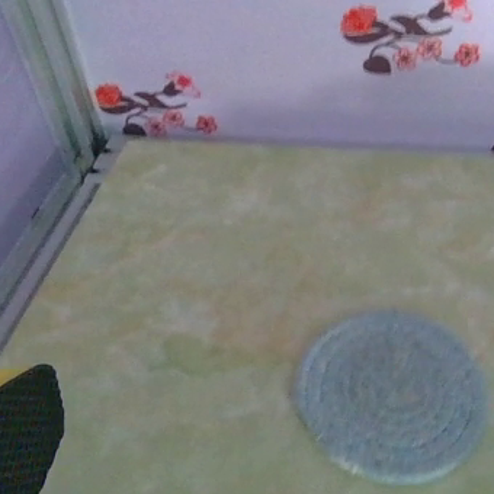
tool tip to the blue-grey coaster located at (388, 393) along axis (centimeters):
15.9
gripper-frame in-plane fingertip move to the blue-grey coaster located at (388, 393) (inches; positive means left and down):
-1.3, 7.6
